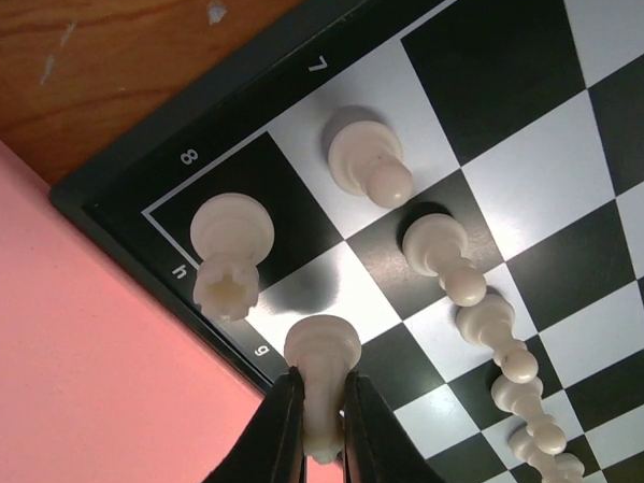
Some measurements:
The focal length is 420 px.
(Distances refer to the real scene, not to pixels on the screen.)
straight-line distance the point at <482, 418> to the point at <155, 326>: 11cm
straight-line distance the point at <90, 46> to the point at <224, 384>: 10cm
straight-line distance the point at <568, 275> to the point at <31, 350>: 15cm
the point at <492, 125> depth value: 9cm
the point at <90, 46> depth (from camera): 9cm
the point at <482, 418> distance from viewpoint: 14cm
